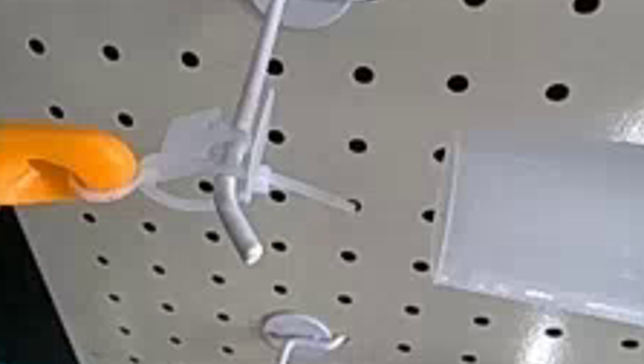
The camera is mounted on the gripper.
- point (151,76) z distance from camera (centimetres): 21
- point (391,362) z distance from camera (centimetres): 31
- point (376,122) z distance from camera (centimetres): 21
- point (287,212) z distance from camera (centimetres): 25
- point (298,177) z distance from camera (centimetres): 23
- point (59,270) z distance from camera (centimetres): 30
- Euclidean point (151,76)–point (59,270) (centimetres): 14
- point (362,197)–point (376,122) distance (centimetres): 4
